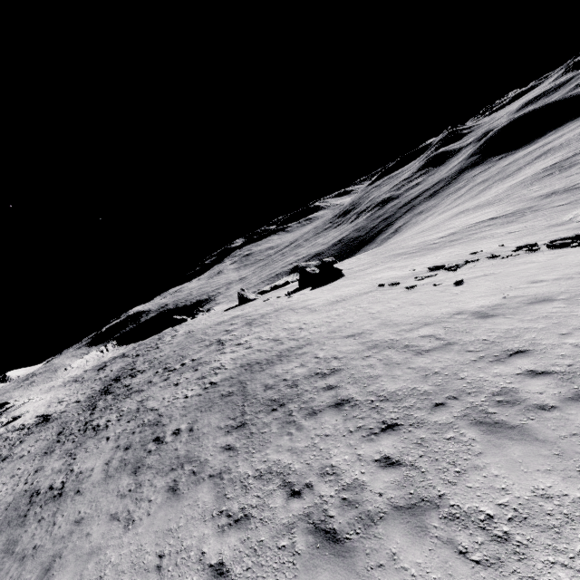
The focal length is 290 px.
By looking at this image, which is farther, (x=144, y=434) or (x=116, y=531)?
(x=144, y=434)

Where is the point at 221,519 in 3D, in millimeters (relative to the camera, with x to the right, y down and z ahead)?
(-1685, 5657, 7141)

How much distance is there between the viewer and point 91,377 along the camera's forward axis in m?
43.9

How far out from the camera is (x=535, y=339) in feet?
26.9

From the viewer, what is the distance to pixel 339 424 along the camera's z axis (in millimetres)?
8383

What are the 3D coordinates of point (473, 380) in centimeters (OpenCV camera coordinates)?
(483, 237, 762)

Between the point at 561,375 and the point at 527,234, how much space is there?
27.1 meters

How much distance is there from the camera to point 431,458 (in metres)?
6.03

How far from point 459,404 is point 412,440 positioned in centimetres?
152

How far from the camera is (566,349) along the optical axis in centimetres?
729

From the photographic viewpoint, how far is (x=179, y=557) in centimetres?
668

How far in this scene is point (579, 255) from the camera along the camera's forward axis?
15125mm

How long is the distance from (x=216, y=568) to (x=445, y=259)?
27.8m

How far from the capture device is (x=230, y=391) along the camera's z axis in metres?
14.3

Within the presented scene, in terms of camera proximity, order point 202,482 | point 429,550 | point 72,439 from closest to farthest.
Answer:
point 429,550, point 202,482, point 72,439

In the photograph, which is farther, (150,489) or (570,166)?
(570,166)

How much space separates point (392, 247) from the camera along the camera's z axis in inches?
1996

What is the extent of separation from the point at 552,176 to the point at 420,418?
217 feet

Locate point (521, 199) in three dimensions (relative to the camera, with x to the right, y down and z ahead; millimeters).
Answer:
(36354, -14157, 45531)

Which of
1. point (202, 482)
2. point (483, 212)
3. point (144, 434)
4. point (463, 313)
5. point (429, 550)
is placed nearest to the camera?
point (429, 550)

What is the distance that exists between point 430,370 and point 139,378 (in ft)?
88.4

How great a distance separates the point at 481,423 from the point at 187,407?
13.4 meters

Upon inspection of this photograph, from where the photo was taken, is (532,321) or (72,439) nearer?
(532,321)
